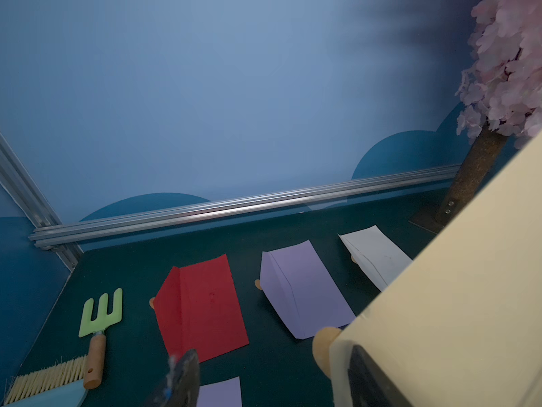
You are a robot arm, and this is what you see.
<question>Checking: how far is the point at (229, 356) from my camera right now? Measure in meters.</question>
<answer>0.354</answer>
<question>Checking: how far is the point at (328, 191) from my camera right now? Measure in meters.</question>
<answer>0.624</answer>
<question>Checking: how far is the point at (282, 191) from my camera right now? Measure in meters.</question>
<answer>0.614</answer>
<question>Checking: how far is the point at (364, 119) from my camera right now? Measure in meters.</question>
<answer>0.579</answer>
